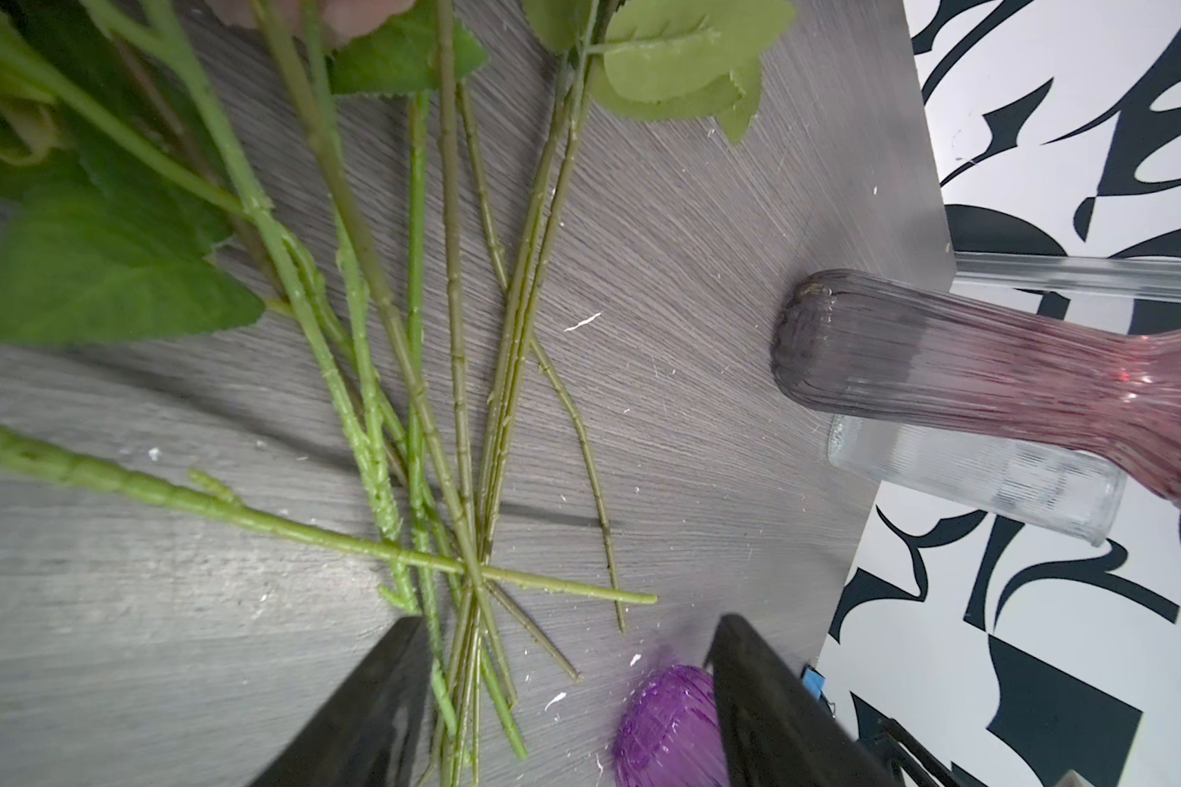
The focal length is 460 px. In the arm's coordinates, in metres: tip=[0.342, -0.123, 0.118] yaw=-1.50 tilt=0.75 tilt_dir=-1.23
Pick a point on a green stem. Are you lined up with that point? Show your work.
Green stem: pixel (551, 374)
Where the gripper would land if it went straight down: (394, 486)
Gap right in the picture ≈ 0.081 m
Gap up in the picture ≈ 0.019 m
Picture right, in the arm's axes = (cos(yaw), sin(yaw)) = (cos(-1.50), sin(-1.50)) = (0.071, -0.997)
Picture up, in the arm's axes = (-sin(yaw), cos(yaw)) = (0.997, 0.071)
Move = gap right × picture right + gap up × picture up = 0.081 × (0.071, -0.997) + 0.019 × (0.997, 0.071) = (0.025, -0.079) m
Goal = tip + move = (0.342, -0.123) + (0.025, -0.079) = (0.367, -0.202) m
Length of the move = √(0.025² + (-0.079)²) = 0.083 m
Lined up (within 0.02 m)? 0.083 ≥ 0.02, so no
